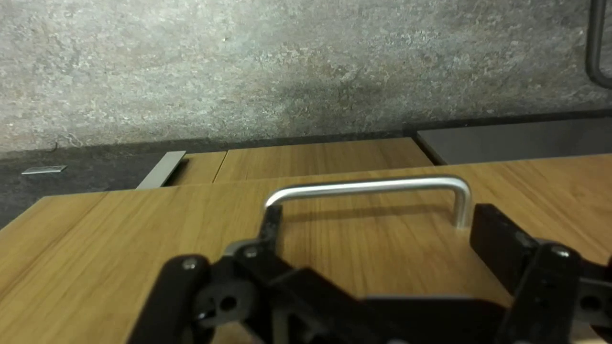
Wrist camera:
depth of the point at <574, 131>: 76.1 cm
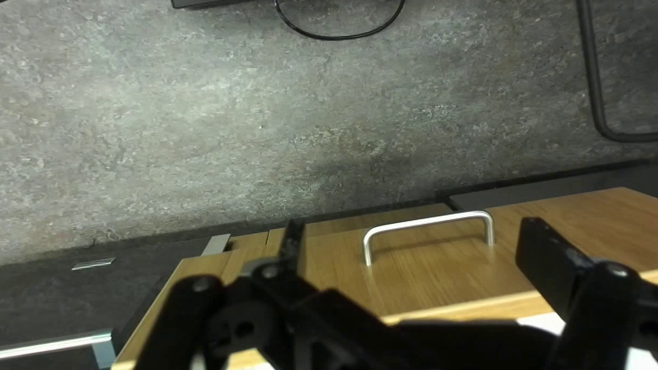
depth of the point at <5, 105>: 105.5 cm
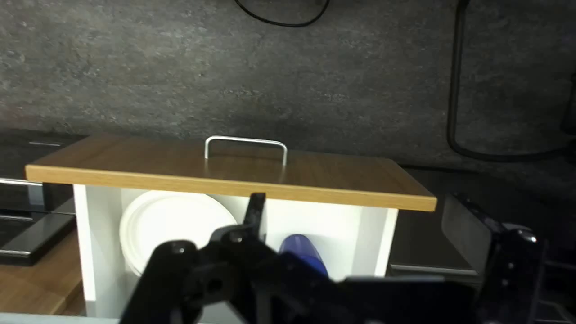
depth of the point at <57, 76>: 116.6 cm
